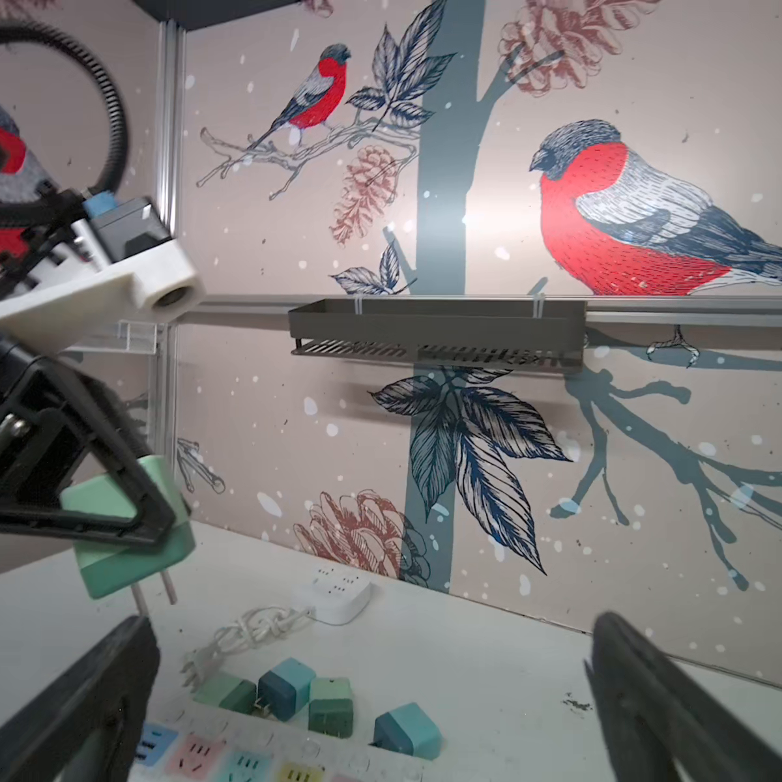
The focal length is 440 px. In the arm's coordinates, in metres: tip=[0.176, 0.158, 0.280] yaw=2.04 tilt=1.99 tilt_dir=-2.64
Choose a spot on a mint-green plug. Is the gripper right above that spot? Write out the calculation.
Mint-green plug: at (128, 551)
Going straight down, the gripper lands: below the picture
Error right in the picture ≈ -0.098 m
Error up in the picture ≈ 0.088 m
Picture right, in the arm's axes = (cos(yaw), sin(yaw)) = (cos(2.04), sin(2.04)) = (-0.452, 0.892)
Picture up, in the arm's axes = (-sin(yaw), cos(yaw)) = (-0.892, -0.452)
Move = error right * picture right + error up * picture up = -0.098 * (-0.452, 0.892) + 0.088 * (-0.892, -0.452) = (-0.034, -0.127) m
Target = tip + move = (0.176, 0.158) + (-0.034, -0.127) = (0.142, 0.031) m
Length of the move = sqrt((-0.034)^2 + (-0.127)^2) = 0.131 m
Lined up (within 0.02 m)? 0.131 >= 0.02, so no
